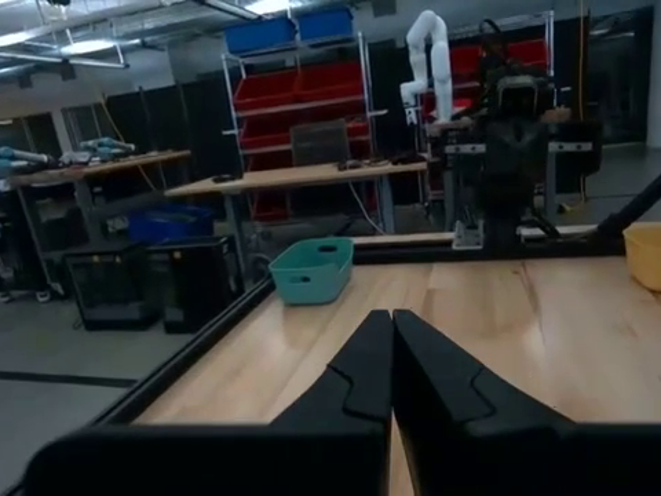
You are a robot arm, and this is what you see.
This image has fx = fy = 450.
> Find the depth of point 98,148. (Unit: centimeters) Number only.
381.7
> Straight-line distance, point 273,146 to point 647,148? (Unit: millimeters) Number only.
4102
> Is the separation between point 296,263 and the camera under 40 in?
yep
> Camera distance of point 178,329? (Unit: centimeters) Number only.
271.4
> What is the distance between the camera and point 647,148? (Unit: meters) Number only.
4.747
